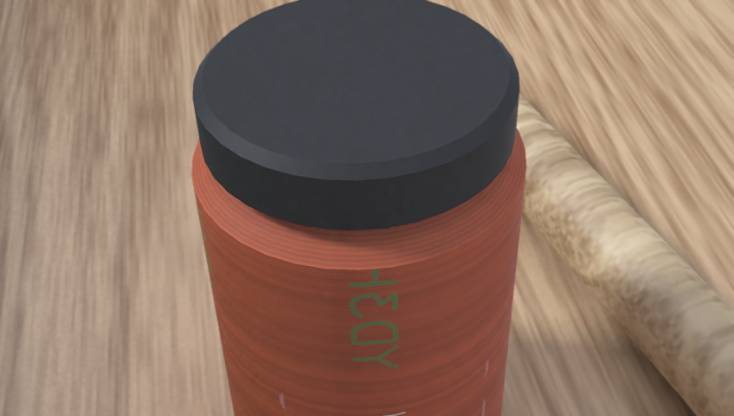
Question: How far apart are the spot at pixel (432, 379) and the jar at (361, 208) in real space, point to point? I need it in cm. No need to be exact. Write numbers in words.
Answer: Five centimetres.

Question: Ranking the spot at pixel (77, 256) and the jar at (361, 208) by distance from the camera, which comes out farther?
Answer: The spot at pixel (77, 256).

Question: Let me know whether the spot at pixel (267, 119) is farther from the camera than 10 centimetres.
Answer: Yes.

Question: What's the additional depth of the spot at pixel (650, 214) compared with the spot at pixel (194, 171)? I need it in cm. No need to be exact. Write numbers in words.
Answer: Twelve centimetres.

